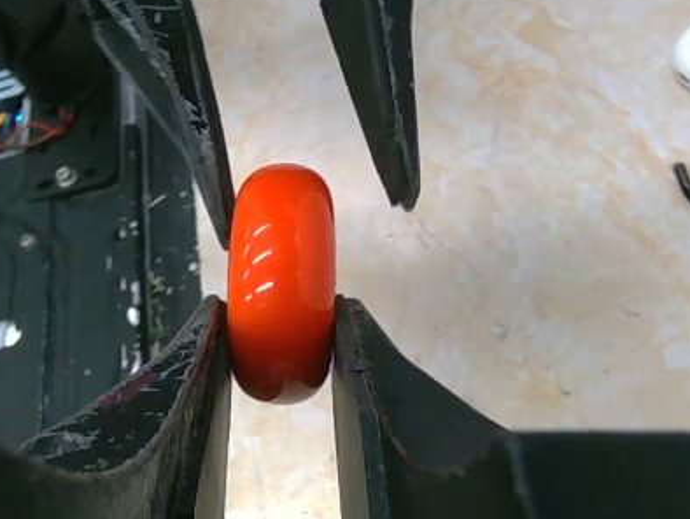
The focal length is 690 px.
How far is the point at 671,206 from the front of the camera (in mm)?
378

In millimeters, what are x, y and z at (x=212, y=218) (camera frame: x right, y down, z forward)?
(-31, -10, 160)

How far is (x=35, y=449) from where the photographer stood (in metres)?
0.071

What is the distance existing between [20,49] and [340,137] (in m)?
0.212

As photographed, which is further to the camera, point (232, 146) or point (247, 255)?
point (232, 146)

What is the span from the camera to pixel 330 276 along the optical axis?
0.421 feet

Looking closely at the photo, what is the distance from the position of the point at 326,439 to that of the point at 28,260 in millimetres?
233

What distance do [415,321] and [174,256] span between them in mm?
160

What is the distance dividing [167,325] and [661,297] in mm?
277

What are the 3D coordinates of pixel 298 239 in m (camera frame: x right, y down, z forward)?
(-0.008, -0.004, 0.123)

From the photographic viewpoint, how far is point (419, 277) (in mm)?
392

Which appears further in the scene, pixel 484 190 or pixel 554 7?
pixel 554 7

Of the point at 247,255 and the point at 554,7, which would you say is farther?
the point at 554,7

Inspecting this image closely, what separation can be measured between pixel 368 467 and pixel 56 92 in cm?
45.7

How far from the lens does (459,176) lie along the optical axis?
41.1 centimetres

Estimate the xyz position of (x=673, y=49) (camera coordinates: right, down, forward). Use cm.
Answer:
(19.7, -12.6, 41.5)

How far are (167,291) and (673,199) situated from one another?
0.975 ft

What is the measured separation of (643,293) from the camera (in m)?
0.364

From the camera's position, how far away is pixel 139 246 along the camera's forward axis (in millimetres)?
439

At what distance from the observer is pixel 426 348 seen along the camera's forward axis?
0.376 meters

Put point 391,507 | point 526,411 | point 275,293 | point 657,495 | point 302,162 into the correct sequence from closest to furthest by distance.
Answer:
point 657,495, point 391,507, point 275,293, point 526,411, point 302,162

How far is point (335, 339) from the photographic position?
135 mm

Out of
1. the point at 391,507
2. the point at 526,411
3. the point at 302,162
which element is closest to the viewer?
the point at 391,507
